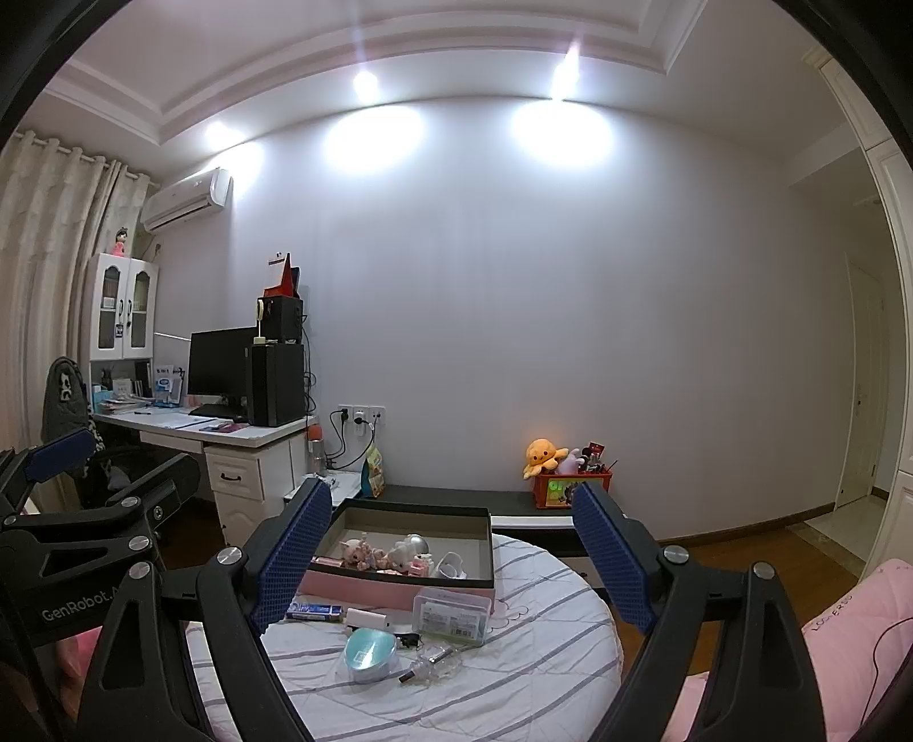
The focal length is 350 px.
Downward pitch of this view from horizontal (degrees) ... 3
